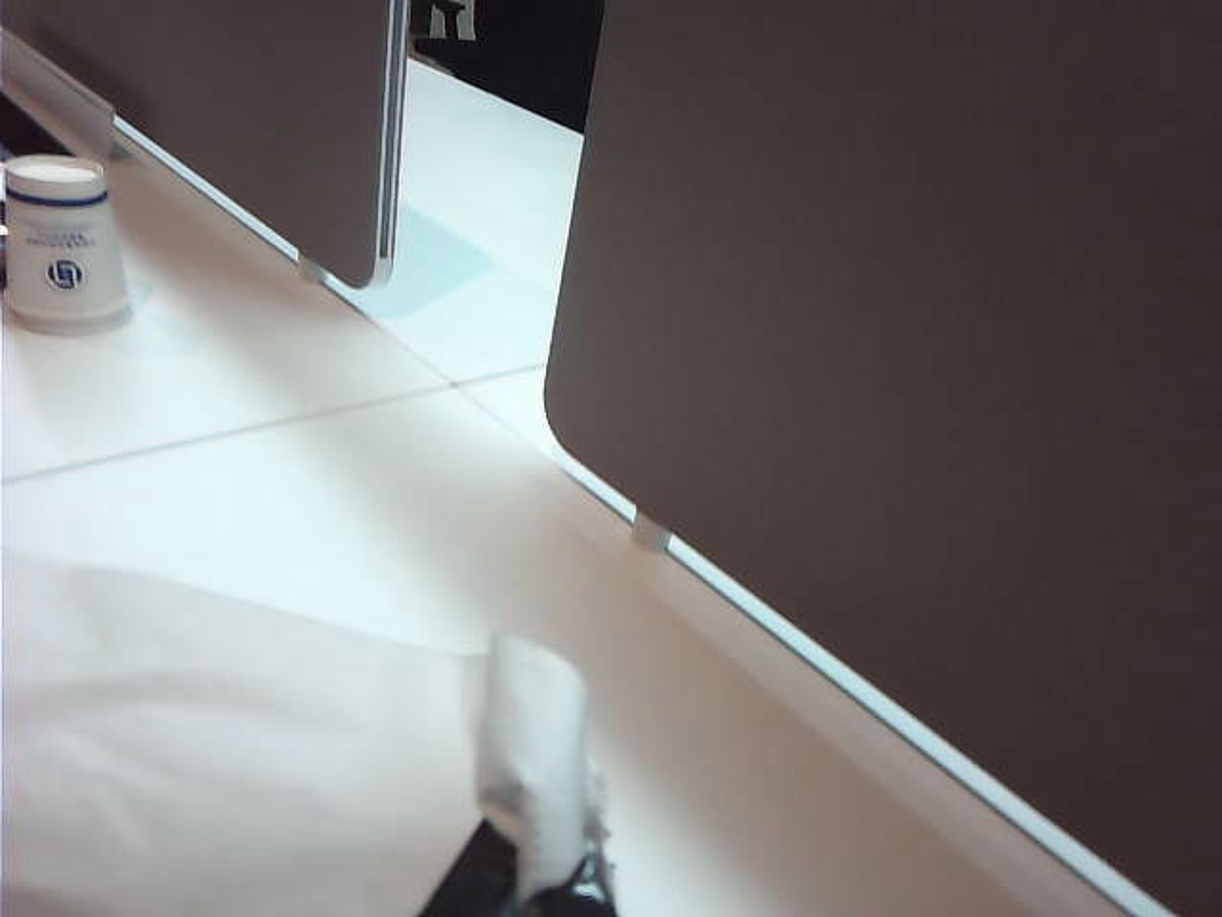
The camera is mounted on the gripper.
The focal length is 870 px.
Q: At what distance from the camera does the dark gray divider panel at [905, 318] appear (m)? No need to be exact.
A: 0.34 m
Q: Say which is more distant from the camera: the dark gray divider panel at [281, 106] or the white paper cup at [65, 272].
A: The dark gray divider panel
